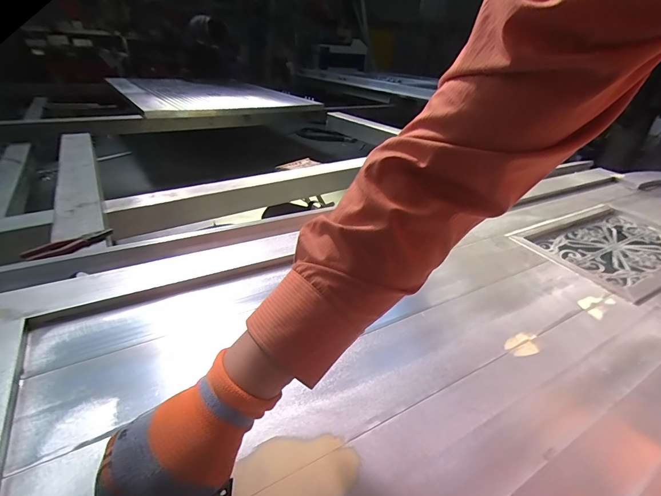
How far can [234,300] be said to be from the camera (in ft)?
1.669

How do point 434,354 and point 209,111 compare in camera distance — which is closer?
point 434,354

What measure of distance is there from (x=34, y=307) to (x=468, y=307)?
0.607 metres

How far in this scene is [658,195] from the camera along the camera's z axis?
3.474ft

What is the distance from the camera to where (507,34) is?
0.199 meters

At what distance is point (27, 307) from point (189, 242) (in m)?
0.226

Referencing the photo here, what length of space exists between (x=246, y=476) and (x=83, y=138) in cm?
153.5

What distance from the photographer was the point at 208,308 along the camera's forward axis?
496 millimetres

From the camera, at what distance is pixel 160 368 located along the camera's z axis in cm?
40.5

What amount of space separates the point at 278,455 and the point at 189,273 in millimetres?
304

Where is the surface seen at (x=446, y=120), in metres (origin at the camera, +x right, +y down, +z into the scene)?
(0.082, -0.090, 0.242)

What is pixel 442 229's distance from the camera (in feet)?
0.864

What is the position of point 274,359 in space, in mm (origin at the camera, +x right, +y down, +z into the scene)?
(-40, 80, 247)

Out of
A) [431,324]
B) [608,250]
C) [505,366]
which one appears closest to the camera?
[505,366]

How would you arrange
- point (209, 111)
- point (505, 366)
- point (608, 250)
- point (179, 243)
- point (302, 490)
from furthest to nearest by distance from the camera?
point (209, 111) → point (608, 250) → point (179, 243) → point (505, 366) → point (302, 490)

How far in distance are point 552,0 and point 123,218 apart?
1.195 metres

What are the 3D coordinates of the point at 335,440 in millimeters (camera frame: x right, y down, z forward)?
(5, 192, 343)

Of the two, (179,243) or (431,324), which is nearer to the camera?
(431,324)

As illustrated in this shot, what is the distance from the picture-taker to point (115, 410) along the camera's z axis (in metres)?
0.352

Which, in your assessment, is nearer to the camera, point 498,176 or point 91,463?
point 498,176

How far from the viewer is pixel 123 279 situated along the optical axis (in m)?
0.510

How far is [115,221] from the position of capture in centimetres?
108.3

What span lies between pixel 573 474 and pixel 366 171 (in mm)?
334
